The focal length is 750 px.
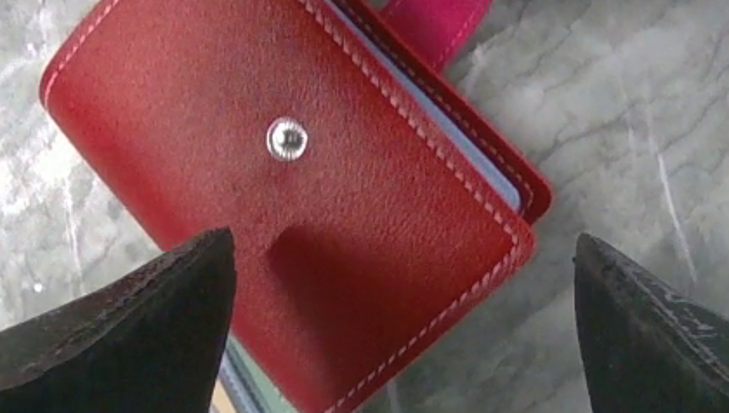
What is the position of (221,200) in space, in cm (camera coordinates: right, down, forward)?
(-3.1, -0.2, 16.7)

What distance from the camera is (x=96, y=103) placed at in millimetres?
172

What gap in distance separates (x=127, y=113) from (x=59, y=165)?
0.05 meters

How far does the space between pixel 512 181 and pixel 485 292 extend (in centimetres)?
3.2

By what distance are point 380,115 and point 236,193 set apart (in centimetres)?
3.6

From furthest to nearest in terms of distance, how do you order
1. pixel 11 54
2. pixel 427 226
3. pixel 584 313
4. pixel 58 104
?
1. pixel 11 54
2. pixel 58 104
3. pixel 427 226
4. pixel 584 313

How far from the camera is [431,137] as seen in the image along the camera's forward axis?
6.08 inches

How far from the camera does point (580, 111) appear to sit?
17.5 cm

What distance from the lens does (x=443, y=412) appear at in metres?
0.19

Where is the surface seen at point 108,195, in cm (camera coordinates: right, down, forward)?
(-6.7, -0.3, 20.4)

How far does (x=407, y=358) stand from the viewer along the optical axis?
16.0cm

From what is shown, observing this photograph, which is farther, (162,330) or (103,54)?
(103,54)

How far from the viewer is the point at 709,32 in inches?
6.57

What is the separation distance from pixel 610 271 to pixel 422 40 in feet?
0.28

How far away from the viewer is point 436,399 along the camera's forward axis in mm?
188

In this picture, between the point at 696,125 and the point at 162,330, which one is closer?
the point at 162,330

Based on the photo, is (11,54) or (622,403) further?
(11,54)

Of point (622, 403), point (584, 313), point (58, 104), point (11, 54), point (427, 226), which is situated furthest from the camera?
point (11, 54)

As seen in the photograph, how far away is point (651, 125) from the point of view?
172 mm

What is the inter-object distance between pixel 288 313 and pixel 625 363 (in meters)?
0.08

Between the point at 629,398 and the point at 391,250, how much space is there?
0.06 metres

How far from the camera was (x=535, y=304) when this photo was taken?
181 mm

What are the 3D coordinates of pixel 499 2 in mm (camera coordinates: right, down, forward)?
(33, -49, 177)
